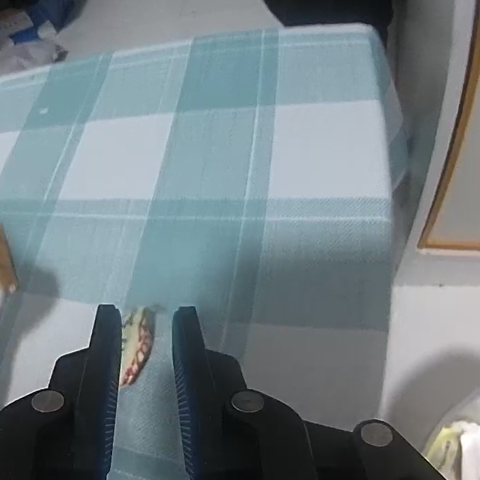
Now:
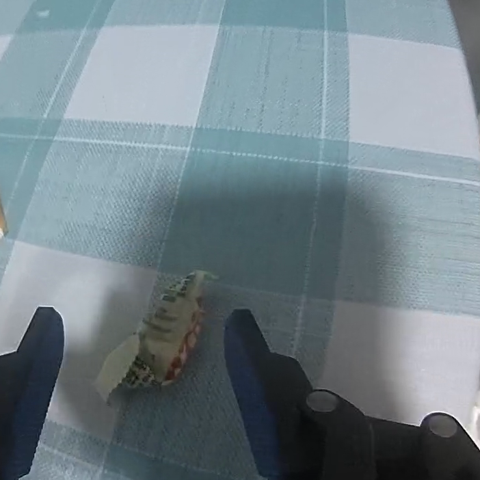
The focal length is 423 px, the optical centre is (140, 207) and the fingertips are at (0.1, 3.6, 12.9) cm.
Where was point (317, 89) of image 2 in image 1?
[246, 158]
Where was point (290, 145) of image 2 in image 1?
[221, 207]
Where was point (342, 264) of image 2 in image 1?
[258, 297]
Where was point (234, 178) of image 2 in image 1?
[179, 237]
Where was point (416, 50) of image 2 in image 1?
[337, 110]
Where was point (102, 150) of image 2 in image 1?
[84, 223]
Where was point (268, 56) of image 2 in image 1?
[211, 134]
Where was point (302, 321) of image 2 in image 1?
[226, 341]
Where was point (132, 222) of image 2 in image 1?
[104, 279]
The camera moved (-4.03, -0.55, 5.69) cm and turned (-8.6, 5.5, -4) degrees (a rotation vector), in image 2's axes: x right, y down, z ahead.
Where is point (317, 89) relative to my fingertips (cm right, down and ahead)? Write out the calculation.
Match in image 1: (246, 158)
Lens distortion: too large to triangulate
Depth by eye ≈ 17.9 cm
Right of the camera ≈ 8.2 cm
Down from the camera ≈ -5.5 cm
Offset = (right, down, depth) - fingertips = (8.2, -5.5, 17.9) - (0.1, 3.6, 12.9) = (8.1, -9.1, 5.0) cm
Between the fingers? no
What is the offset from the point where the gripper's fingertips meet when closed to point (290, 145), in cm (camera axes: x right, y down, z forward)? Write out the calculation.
Match in image 1: (221, 207)
Lens distortion: small
Without the rotation = (221, 207) rotated by (8.6, -5.5, 4) degrees = (182, 148)
Parallax in x = 182 - 290 = -108 px
Pixels from centre = 182 - 140 = 42 px
Depth = (focal length * move right - pixels from centre * move ahead) / parallax = (423 * (-4.03) - 42 * 5.69) / (-108) = (-1704.69 - 238.98) / (-108) = -1943.67 / (-108) = 18.0 cm
Right of the camera ≈ 6.7 cm
Down from the camera ≈ -2.8 cm
Offset = (right, down, depth) - fingertips = (6.7, -2.8, 18.0) - (0.1, 3.6, 12.9) = (6.6, -6.4, 5.1) cm
Between the fingers? no
